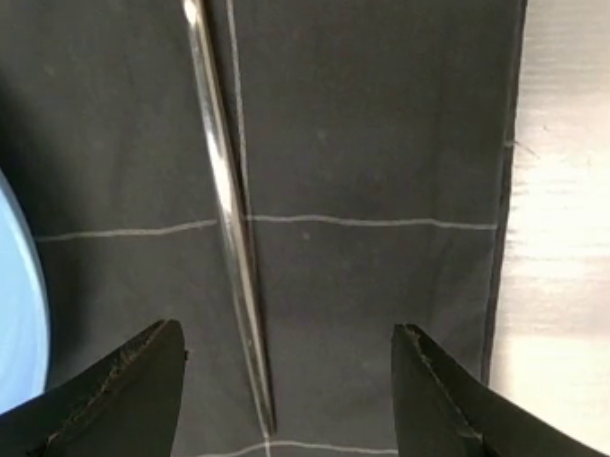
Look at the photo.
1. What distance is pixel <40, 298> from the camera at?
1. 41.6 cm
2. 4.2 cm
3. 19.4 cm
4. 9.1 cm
3
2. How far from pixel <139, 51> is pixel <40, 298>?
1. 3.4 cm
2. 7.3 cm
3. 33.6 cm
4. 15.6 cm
2
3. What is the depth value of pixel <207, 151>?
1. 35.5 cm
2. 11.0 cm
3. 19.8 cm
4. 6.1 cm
3
